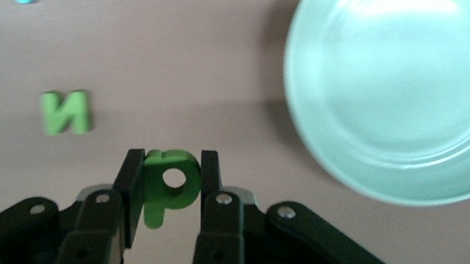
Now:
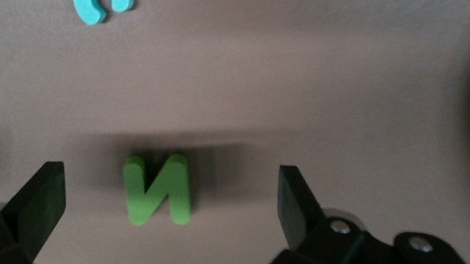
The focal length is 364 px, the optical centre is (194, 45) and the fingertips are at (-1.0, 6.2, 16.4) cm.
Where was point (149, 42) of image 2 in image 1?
[60, 15]
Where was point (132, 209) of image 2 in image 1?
[47, 124]
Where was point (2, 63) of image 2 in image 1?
out of view
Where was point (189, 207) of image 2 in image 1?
[87, 123]
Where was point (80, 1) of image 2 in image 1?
out of view
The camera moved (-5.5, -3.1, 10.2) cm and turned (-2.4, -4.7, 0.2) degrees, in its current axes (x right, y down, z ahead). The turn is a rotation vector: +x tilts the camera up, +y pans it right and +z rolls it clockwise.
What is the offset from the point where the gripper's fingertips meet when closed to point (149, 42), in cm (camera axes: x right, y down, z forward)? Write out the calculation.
Same point in image 1: (60, 15)
Lens distortion: small
Without the rotation = (60, 15) rotated by (2.4, 4.7, -0.2) degrees = (92, 1)
Parallax in x = 92 − 149 = -57 px
Pixels from centre = 92 − 194 = -102 px
Depth = (focal length × move right − pixels from centre × move ahead) ÷ parallax = (364 × (-5.5) − (-102) × 10.2) ÷ (-57) = (-2002 − (-1040.4)) ÷ (-57) = -961.6 ÷ (-57) = 16.9 cm
Right of the camera = (x − centre x) × depth ÷ focal length = (149 − 194) × 16.9 ÷ 364 = -2.1 cm
Down from the camera = (y − centre y) × depth ÷ focal length = (42 − 45) × 16.9 ÷ 364 = -0.1 cm
Offset = (right, down, depth) − fingertips = (-2.1, -0.1, 16.9) − (-1.0, 6.2, 16.4) = (-1.1, -6.3, 0.5) cm
Between the fingers? no
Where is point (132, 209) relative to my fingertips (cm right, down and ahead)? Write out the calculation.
Same point in image 1: (47, 124)
Lens distortion: small
Without the rotation = (47, 124) rotated by (2.4, 4.7, -0.2) degrees = (82, 107)
Parallax in y = 107 − 209 = -102 px
Pixels from centre = 107 − 45 = 62 px
Depth = (focal length × move down − pixels from centre × move ahead) ÷ parallax = (364 × (-3.1) − 62 × 10.2) ÷ (-102) = (-1128.4 − 632.4) ÷ (-102) = -1760.8 ÷ (-102) = 17.3 cm
Right of the camera = (x − centre x) × depth ÷ focal length = (132 − 194) × 17.3 ÷ 364 = -2.9 cm
Down from the camera = (y − centre y) × depth ÷ focal length = (209 − 45) × 17.3 ÷ 364 = 7.8 cm
Offset = (right, down, depth) − fingertips = (-2.9, 7.8, 17.3) − (-1.0, 6.2, 16.4) = (-1.9, 1.6, 0.9) cm
Between the fingers? maybe
